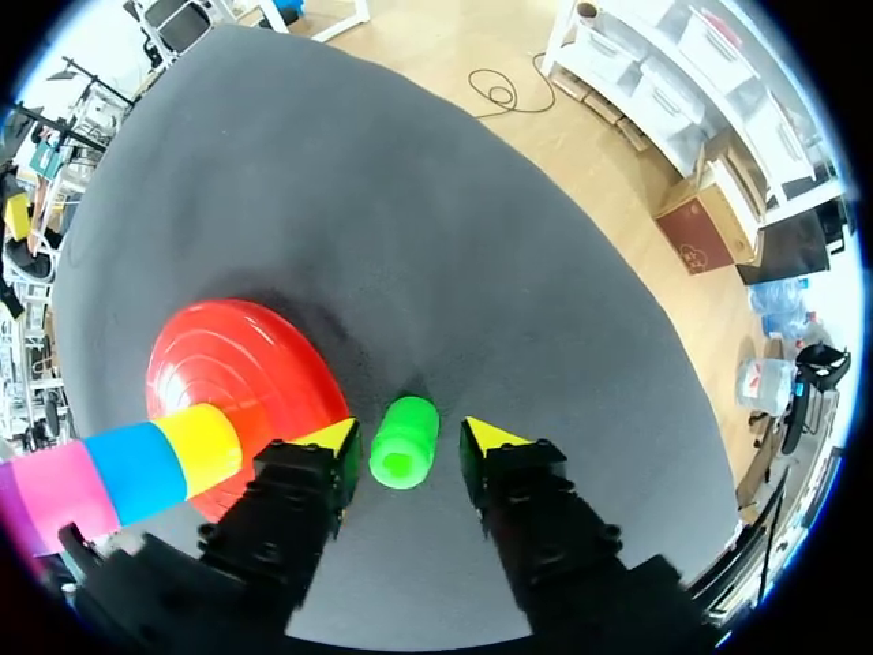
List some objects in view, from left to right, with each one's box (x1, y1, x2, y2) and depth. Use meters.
green plastic cylinder: [370, 396, 439, 490], 0.092 m
black cable: [468, 52, 557, 120], 0.865 m
brown cardboard box: [582, 90, 623, 126], 0.806 m
brown cardboard box: [617, 117, 651, 153], 0.792 m

